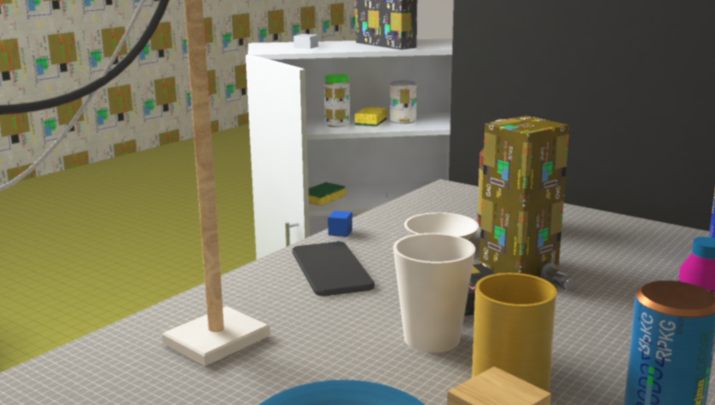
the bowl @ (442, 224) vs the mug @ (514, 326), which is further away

The bowl

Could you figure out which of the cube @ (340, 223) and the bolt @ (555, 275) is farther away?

The cube

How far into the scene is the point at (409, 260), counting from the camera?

Around 0.800 m

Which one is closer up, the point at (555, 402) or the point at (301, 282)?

The point at (555, 402)

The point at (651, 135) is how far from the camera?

Around 1.229 m

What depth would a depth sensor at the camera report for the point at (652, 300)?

Around 0.664 m

